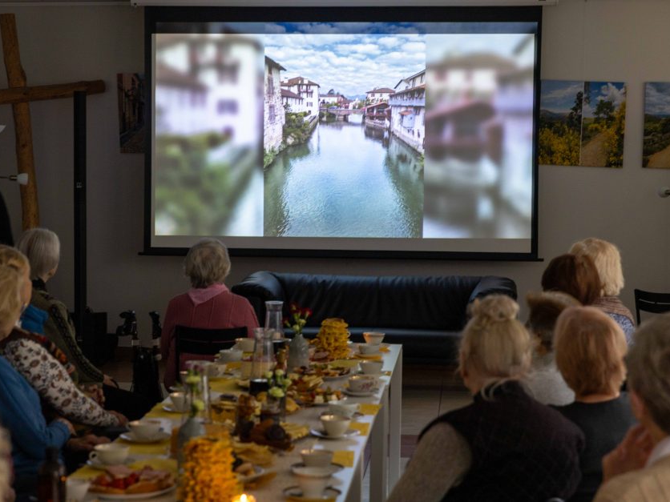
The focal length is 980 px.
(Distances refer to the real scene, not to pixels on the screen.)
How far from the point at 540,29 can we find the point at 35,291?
530 cm

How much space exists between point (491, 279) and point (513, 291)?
387mm

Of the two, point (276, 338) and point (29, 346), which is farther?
point (276, 338)

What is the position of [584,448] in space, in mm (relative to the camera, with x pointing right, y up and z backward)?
(689, -546, -2720)

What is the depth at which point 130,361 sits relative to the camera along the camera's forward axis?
27.9 feet

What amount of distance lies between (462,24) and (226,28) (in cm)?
198

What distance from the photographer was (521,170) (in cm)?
816

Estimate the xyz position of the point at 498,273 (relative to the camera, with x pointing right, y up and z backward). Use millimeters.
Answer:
(1380, -189, -8288)

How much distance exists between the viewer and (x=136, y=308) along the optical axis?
8646mm

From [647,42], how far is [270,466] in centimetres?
645

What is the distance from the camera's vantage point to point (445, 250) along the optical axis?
825 cm

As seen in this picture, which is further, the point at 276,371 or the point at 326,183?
the point at 326,183

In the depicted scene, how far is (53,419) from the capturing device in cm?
350

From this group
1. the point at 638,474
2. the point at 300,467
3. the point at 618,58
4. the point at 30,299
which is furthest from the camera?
the point at 618,58

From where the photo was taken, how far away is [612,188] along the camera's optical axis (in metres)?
8.15

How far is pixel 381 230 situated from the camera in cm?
830

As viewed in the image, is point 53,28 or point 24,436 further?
point 53,28

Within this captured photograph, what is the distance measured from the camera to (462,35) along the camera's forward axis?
8.13m

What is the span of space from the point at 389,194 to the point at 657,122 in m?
2.26

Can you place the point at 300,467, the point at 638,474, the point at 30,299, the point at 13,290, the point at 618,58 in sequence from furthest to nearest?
the point at 618,58, the point at 30,299, the point at 13,290, the point at 300,467, the point at 638,474

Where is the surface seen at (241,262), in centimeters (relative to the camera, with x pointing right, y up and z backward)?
(-81, -10, -850)

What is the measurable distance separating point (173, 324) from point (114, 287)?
408 centimetres

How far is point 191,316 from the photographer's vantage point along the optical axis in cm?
470
